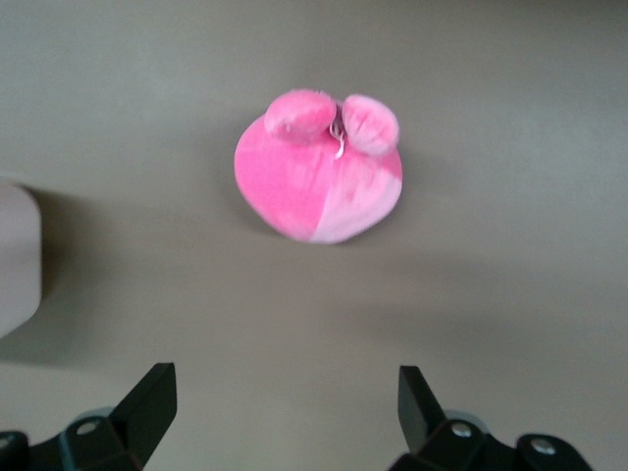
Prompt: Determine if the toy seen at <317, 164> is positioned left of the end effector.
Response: no

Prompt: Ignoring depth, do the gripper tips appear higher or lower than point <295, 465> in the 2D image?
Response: higher

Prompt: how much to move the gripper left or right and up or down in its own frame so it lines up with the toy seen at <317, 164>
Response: 1 centimetre right, then 11 centimetres up

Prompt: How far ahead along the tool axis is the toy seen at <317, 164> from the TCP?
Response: ~21 centimetres

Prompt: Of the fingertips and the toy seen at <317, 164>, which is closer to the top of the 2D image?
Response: the toy seen at <317, 164>

